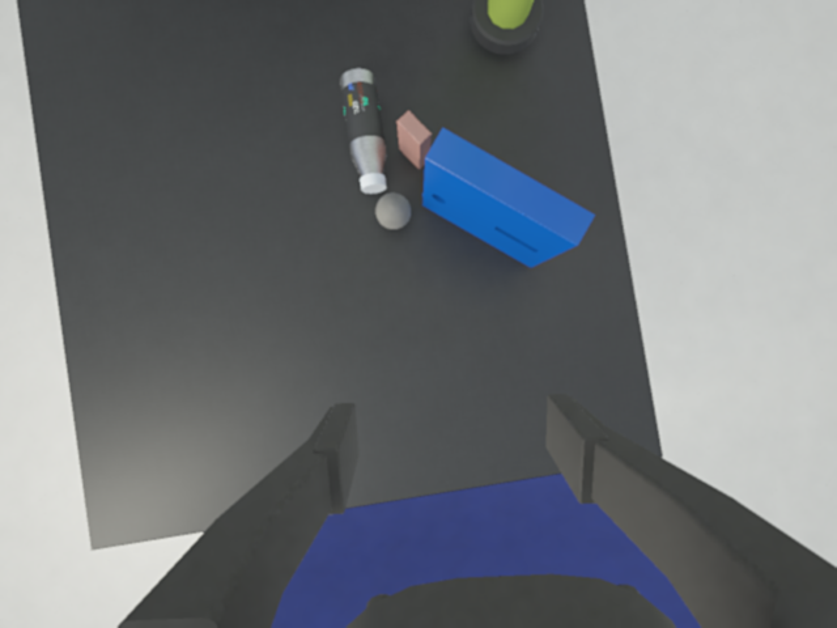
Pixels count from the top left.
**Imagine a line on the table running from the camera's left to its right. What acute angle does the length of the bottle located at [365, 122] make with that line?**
About 81 degrees.

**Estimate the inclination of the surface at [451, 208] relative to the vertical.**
About 0 degrees.

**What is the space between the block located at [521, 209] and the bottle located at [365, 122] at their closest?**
About 4.8 centimeters.

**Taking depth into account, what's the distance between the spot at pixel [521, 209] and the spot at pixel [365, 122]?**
About 22.6 centimeters.

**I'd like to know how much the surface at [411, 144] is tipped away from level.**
About 89 degrees.

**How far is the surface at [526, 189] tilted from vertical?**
About 90 degrees.

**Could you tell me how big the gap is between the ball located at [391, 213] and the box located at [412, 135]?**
About 4.7 centimeters.

